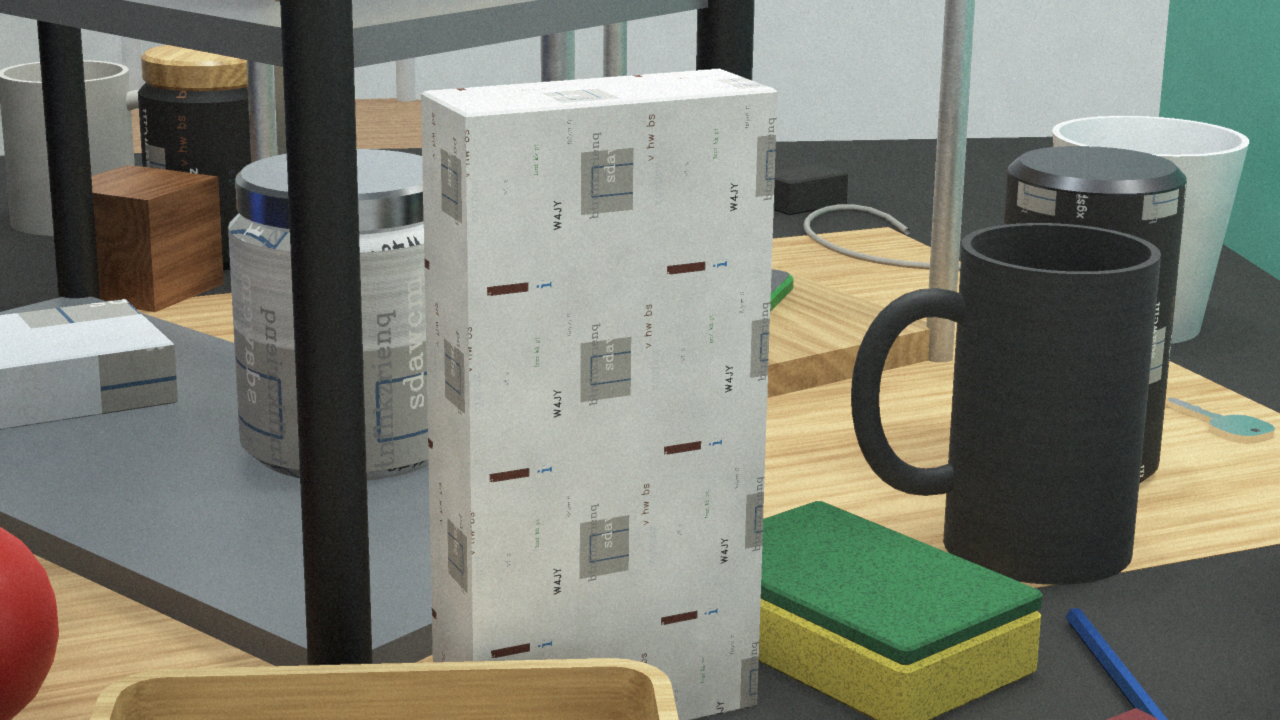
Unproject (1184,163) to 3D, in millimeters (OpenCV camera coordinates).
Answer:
(244, -88, 930)

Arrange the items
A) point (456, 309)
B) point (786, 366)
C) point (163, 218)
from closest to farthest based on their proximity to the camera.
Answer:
point (456, 309) < point (786, 366) < point (163, 218)

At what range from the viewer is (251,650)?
25.66 inches

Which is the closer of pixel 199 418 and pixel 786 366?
pixel 199 418

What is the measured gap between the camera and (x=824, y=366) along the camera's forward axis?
0.906 m

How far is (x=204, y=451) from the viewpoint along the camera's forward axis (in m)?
0.791

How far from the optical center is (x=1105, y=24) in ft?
10.667

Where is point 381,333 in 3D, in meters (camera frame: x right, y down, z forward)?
(-0.092, -0.009, 0.743)

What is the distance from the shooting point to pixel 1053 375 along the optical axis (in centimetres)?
68.7

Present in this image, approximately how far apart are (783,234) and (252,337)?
46.3 centimetres

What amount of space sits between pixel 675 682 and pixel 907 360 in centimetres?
35.7

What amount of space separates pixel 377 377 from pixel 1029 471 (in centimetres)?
23.3

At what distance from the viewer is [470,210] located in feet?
1.760

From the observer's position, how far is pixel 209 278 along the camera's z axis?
1.035 m

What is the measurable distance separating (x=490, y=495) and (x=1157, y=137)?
21.74 inches

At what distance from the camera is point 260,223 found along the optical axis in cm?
74.0

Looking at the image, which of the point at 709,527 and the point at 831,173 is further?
the point at 831,173

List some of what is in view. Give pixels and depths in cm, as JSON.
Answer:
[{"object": "block", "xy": [809, 189], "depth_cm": 119.9}, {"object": "key", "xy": [1228, 424], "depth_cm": 85.6}]
